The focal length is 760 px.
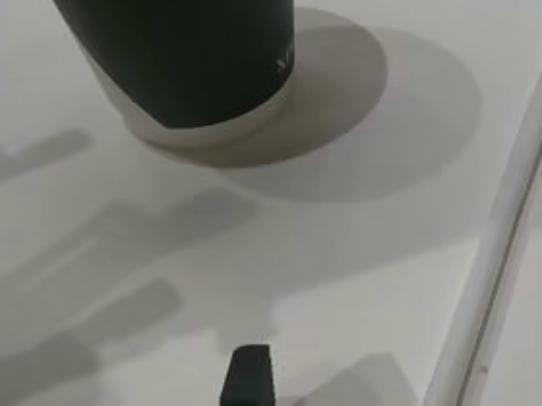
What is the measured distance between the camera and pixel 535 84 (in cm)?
26.2

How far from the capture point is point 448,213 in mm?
227

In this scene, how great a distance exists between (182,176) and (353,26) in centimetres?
9.9

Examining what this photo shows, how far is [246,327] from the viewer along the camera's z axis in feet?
0.693

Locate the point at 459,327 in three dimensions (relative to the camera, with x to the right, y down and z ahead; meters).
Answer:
(0.050, 0.033, 0.199)

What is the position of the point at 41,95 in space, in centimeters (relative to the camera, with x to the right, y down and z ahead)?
(-8.5, -4.0, 29.9)

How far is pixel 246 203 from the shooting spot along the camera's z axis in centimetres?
24.4

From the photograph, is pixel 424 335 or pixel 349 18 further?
pixel 349 18

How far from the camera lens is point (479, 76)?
10.61 inches

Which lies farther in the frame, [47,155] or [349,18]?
[349,18]

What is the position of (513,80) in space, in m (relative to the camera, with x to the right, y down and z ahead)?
(0.087, -0.044, 0.265)

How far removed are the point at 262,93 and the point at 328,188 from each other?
0.127 ft

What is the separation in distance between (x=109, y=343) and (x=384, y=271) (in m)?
0.078

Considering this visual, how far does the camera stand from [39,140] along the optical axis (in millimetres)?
281

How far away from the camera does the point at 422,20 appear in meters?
0.299

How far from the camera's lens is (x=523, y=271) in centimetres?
20.9

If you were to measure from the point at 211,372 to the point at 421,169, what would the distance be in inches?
3.64

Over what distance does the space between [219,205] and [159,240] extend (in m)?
0.021

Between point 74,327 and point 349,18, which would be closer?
point 74,327

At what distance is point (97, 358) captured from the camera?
0.212m

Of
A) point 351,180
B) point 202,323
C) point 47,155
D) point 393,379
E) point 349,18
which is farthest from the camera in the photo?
point 349,18

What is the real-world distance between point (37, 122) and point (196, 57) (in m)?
0.086

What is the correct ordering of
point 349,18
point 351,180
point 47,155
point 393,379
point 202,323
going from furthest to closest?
point 349,18
point 47,155
point 351,180
point 202,323
point 393,379
